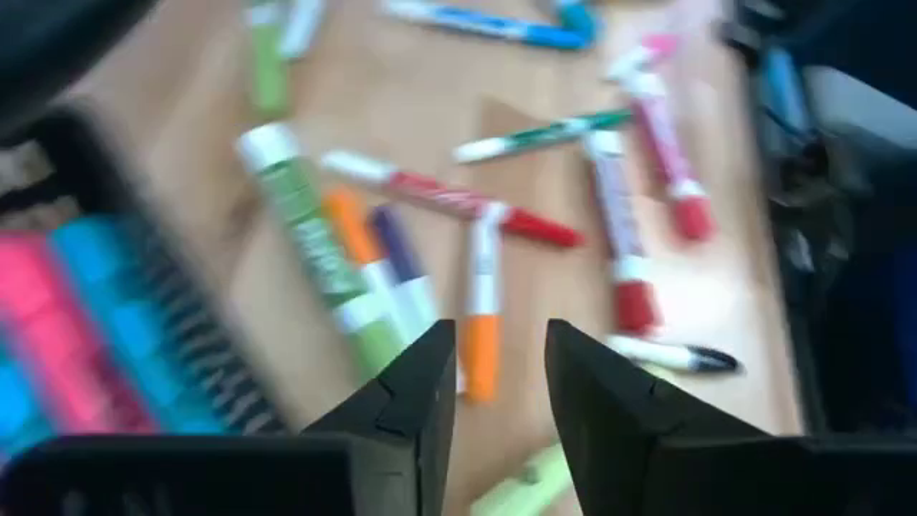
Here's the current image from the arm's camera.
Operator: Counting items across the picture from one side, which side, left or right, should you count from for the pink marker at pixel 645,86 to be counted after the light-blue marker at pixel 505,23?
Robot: Left
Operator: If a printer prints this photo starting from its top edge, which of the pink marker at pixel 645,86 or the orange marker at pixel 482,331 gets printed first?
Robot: The pink marker
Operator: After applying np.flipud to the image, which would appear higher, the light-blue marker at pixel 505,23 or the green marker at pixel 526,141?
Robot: The green marker
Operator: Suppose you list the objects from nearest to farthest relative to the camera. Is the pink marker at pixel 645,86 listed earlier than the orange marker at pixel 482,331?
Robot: No
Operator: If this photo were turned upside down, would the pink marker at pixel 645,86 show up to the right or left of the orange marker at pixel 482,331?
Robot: Left
